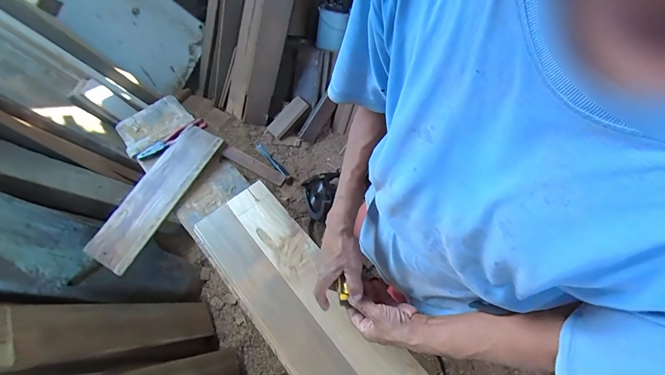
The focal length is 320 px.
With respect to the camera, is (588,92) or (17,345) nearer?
(588,92)

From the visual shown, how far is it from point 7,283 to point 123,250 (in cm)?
19.6

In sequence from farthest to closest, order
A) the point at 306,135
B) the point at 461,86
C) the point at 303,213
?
the point at 306,135 > the point at 303,213 > the point at 461,86

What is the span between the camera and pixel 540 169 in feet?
0.709

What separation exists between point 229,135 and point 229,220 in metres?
0.891

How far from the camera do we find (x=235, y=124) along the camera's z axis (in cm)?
154.6

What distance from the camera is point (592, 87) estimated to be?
175 millimetres

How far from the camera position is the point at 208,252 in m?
0.706

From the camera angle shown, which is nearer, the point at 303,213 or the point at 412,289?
the point at 412,289

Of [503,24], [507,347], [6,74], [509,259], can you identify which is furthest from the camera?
[6,74]

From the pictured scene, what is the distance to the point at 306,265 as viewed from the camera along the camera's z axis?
2.244 ft

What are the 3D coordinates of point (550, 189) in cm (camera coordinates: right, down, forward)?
(14.7, 0.1, 21.5)

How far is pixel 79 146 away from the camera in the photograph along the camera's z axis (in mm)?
965

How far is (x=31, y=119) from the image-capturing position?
2.892 feet

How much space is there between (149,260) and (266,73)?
3.079 feet

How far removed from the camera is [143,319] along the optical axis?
2.683ft

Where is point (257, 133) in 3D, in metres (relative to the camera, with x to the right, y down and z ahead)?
(-0.363, -0.260, 1.545)

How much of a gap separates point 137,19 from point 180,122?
62.5 centimetres

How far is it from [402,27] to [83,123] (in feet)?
3.681

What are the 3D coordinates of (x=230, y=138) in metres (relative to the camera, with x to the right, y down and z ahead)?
(-0.487, -0.235, 1.524)

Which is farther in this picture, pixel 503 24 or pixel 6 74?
pixel 6 74

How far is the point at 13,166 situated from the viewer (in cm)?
78.8

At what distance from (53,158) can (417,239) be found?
1.012 meters
